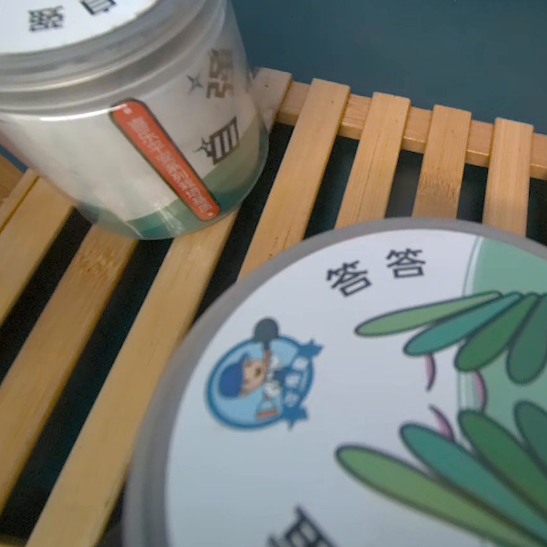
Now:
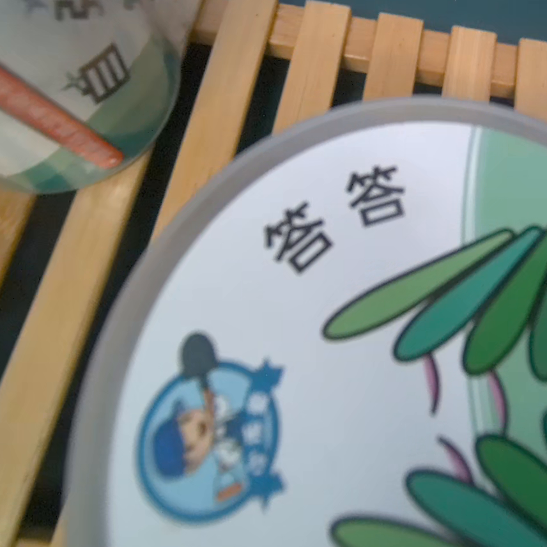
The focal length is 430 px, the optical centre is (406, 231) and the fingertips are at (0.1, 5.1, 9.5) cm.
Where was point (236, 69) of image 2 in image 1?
[313, 145]
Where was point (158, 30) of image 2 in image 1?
[258, 110]
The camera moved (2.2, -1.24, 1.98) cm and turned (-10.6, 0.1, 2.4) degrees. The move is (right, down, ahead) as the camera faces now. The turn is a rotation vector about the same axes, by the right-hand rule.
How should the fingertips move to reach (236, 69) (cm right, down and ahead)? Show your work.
Match in image 1: (313, 145)
Lens distortion: small
With the camera's turn undone = (313, 145) rotated by (10.6, -0.1, -2.4) degrees = (302, 62)
Disparity in x = 302 - 236 = 66 px
Pixels from centre = 302 - 406 = -104 px
Depth = (focal length * move right - pixels from centre * move ahead) / disparity = (430 * 2.2 - (-104) * 1.98) / 66 = (946 - (-205.92)) / 66 = 1151.92 / 66 = 17.5 cm
Right of the camera: about -6.9 cm
Down from the camera: about -6.1 cm
Offset = (right, down, depth) - fingertips = (-6.9, -6.1, 17.5) - (0.1, 5.1, 9.5) = (-7.0, -11.2, 8.0) cm
Would closing now pinch that exact spot? no
